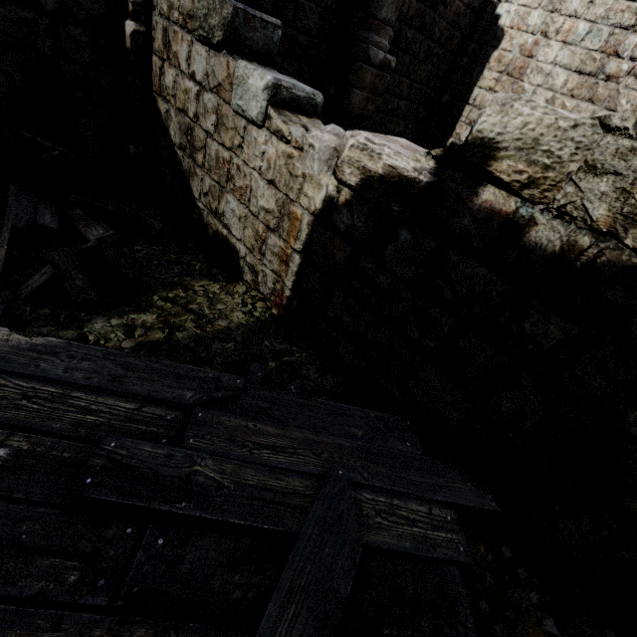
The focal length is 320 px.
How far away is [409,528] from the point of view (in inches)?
87.0

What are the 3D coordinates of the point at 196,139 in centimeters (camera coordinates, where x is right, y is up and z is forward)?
(-173, 253, 451)

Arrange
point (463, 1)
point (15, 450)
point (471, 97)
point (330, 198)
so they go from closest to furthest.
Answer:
1. point (15, 450)
2. point (330, 198)
3. point (463, 1)
4. point (471, 97)

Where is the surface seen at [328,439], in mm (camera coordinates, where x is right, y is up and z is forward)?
(85, -989, 2604)

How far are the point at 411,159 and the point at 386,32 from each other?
667 centimetres

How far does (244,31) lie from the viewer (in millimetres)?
3709

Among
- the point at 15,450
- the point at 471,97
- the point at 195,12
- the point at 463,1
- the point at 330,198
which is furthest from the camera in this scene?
the point at 471,97

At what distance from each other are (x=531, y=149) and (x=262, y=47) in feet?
12.0

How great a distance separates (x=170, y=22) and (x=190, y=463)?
18.2 ft

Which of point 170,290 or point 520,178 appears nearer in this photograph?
point 520,178

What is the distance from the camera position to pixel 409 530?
2193mm

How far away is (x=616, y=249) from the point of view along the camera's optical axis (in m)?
1.84

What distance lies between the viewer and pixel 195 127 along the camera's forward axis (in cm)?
446

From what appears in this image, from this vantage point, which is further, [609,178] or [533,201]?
[533,201]

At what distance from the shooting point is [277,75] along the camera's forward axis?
11.7ft

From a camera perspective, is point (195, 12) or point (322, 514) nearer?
point (322, 514)

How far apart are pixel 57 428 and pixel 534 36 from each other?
13.1 metres

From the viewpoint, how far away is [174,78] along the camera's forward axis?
454 centimetres

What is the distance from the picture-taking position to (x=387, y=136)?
9.80ft

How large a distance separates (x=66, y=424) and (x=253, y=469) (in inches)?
50.2

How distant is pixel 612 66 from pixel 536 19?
2.40 metres

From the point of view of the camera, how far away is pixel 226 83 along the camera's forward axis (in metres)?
3.78

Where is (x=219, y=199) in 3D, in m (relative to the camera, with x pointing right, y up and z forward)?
(-1.39, 1.66, 4.46)
